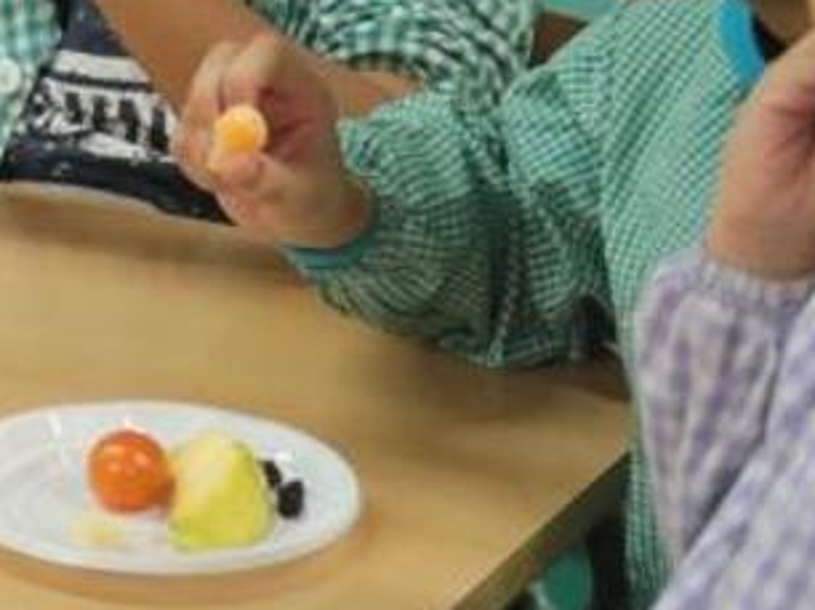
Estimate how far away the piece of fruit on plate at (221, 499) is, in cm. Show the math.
Edges: (216, 433), (216, 551)
Real size ≈ 5.1 cm
Size in the image = 551 - 433 = 118 px
Focal length ≈ 3180 px
Depth = focal length * real size / size in the image = 3180 * 5.1 / 118 = 137.4 cm
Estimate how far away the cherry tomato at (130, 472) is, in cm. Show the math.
Edges: (85, 472), (173, 472)
Real size ≈ 3.9 cm
Size in the image = 173 - 85 = 88 px
Depth = focal length * real size / size in the image = 3180 * 3.9 / 88 = 140.9 cm
